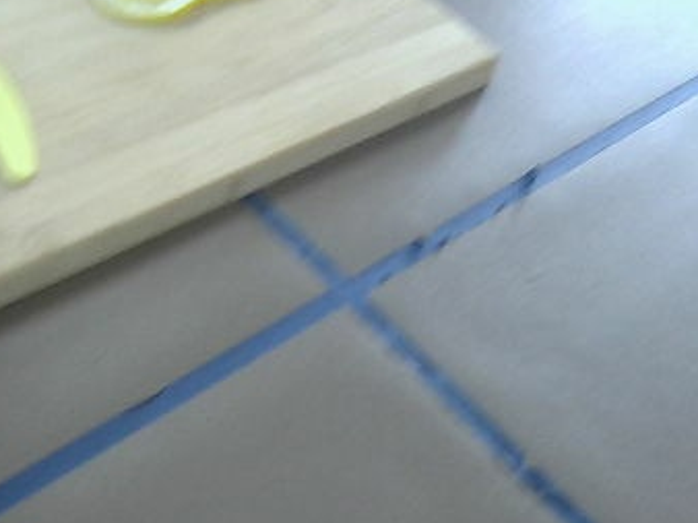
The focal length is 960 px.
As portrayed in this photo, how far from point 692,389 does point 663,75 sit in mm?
235

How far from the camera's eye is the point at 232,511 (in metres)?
0.326

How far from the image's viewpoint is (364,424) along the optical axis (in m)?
0.362

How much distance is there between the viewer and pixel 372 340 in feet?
1.287

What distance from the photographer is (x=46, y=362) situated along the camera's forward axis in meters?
0.353

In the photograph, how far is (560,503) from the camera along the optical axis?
35.6 cm

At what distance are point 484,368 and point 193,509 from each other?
0.446 feet

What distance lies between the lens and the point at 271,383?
0.367 m

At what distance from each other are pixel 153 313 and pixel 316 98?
5.67 inches

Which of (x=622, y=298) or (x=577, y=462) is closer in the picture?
(x=577, y=462)

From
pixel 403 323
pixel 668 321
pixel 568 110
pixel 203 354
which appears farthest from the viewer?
pixel 568 110

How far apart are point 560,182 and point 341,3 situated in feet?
0.493

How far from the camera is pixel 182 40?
0.472 m

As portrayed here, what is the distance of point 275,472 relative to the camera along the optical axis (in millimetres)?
340

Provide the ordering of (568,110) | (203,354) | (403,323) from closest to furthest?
(203,354), (403,323), (568,110)

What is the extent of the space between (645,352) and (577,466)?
0.075m

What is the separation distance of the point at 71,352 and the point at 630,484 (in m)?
0.220

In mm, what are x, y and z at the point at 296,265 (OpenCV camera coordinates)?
(-23, 2, 412)

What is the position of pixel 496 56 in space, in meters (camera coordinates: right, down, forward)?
(0.078, -0.108, 0.521)

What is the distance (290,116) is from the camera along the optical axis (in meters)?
0.451

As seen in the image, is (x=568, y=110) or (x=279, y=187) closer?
(x=279, y=187)

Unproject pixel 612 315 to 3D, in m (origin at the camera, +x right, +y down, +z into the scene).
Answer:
(0.118, 0.024, 0.430)

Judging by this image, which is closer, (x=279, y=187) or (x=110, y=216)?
(x=110, y=216)
